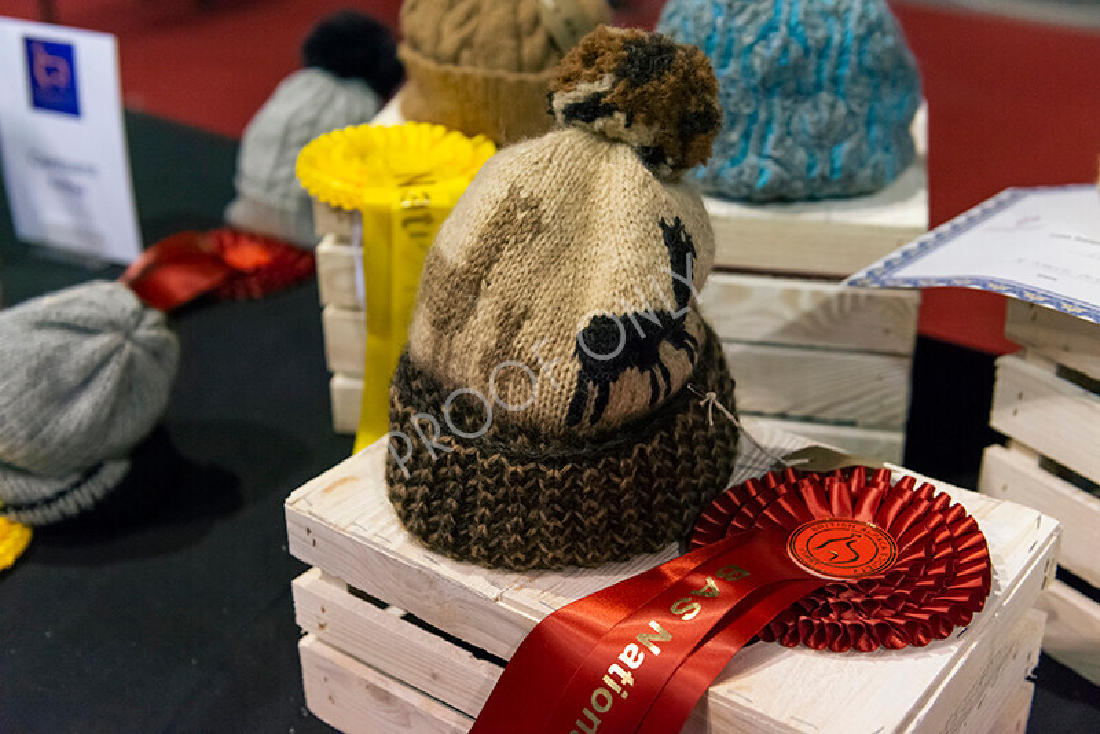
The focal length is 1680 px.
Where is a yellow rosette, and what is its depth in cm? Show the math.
Pixel: (391, 227)
Opposite edges: (369, 444), (399, 125)
Size in pixels = sqrt((399 - 369)^2 + (444 - 125)^2) = 320 px
Physical size: about 21.9 cm
Distance = focal length * physical size / size in pixels = 1680 * 21.9 / 320 = 115.0 cm
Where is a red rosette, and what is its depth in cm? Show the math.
Pixel: (887, 595)
Opposite edges: (708, 507), (986, 595)
Size in pixels = sqrt((986 - 708)^2 + (595 - 507)^2) = 292 px
Physical size: about 15.8 cm
Distance = focal length * physical size / size in pixels = 1680 * 15.8 / 292 = 90.9 cm
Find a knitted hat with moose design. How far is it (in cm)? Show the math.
Pixel: (572, 331)
Opposite edges: (514, 566), (642, 35)
Size in pixels = sqrt((642 - 514)^2 + (566 - 35)^2) = 546 px
Physical size: about 29.3 cm
Distance = focal length * physical size / size in pixels = 1680 * 29.3 / 546 = 90.2 cm
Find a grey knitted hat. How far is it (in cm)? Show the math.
Pixel: (283, 146)
Opposite edges: (249, 230), (333, 74)
Size in pixels = sqrt((333 - 249)^2 + (230 - 74)^2) = 177 px
Physical size: about 16.0 cm
Distance = focal length * physical size / size in pixels = 1680 * 16.0 / 177 = 151.9 cm
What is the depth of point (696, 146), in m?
0.902
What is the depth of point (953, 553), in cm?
91.6
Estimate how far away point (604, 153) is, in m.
0.897
